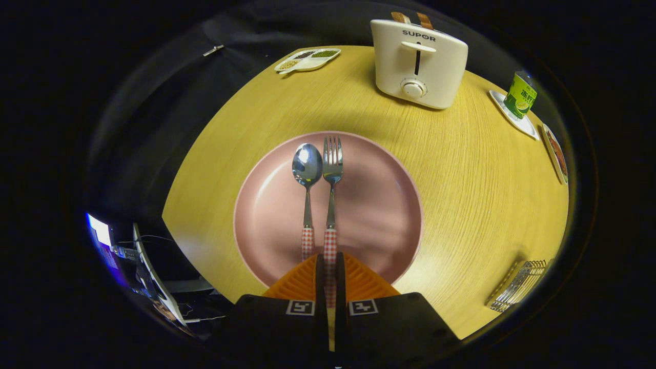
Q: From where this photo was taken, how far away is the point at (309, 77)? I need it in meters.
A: 0.292 meters
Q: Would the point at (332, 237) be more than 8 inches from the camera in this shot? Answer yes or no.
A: no
